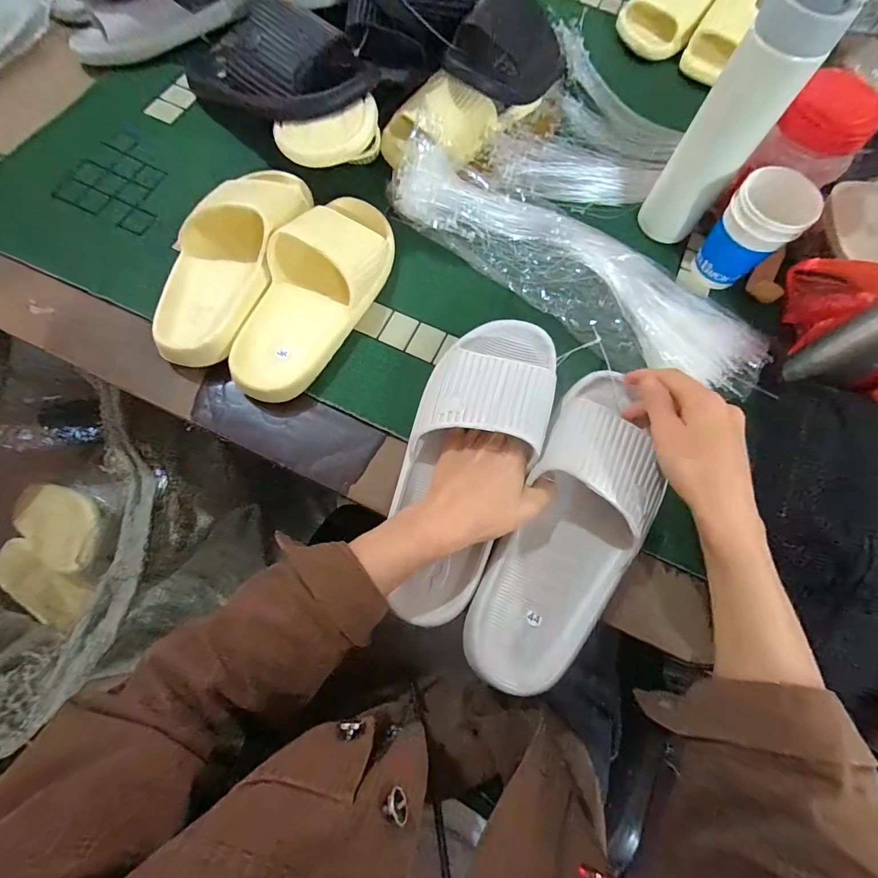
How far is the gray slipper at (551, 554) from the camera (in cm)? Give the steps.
Opposite edges: (621, 377), (485, 682)
Real span across the view ~ 27.9 cm
Apparent span = sqrt((621 - 485)**2 + (682 - 377)**2) = 334 px
Focal length ~ 420 px
Distance = focal length * real span / apparent span = 420 * 27.9 / 334 = 35.1 cm
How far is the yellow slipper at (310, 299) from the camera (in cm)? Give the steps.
Opposite edges: (368, 202), (242, 392)
Real span across the view ~ 22.1 cm
Apparent span = sqrt((368 - 242)**2 + (392 - 202)**2) = 228 px
Distance = focal length * real span / apparent span = 420 * 22.1 / 228 = 40.7 cm
